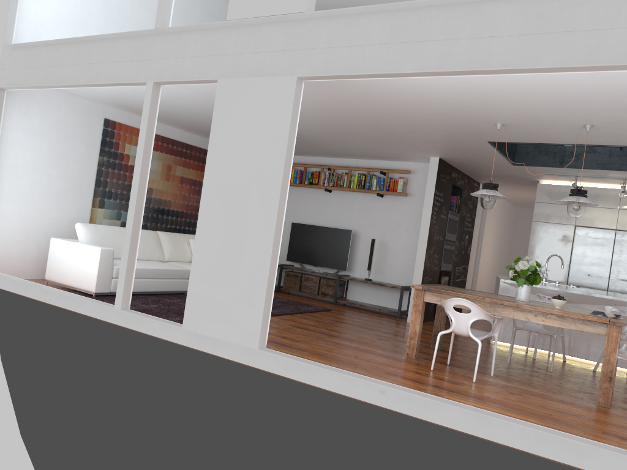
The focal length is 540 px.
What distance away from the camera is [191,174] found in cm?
932

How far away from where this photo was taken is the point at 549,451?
3.13m

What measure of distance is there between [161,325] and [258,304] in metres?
1.15

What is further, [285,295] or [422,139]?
[285,295]

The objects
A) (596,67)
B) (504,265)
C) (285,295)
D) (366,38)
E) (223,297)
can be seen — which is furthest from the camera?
(504,265)

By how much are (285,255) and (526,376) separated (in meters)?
5.41

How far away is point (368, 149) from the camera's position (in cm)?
824

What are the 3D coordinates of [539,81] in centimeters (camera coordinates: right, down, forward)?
(174, -119, 418)

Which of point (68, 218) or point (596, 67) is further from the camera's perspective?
point (68, 218)

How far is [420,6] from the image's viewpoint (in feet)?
12.2

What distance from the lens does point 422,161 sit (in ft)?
28.3

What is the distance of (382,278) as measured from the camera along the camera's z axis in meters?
9.00

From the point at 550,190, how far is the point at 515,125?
353 cm

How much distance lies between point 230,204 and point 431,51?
6.21 feet

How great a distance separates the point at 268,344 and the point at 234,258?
1.21 metres

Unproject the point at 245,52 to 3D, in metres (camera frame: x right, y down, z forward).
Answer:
(-0.57, -1.52, 4.52)

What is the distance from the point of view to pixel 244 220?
168 inches

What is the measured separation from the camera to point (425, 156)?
321 inches

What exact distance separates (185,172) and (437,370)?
18.9ft

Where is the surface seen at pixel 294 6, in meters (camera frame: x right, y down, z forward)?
(-0.15, -1.76, 4.18)

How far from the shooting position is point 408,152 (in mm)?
8069

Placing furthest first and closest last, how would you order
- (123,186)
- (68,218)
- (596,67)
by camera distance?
(123,186) > (68,218) > (596,67)

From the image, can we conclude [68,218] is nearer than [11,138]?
No
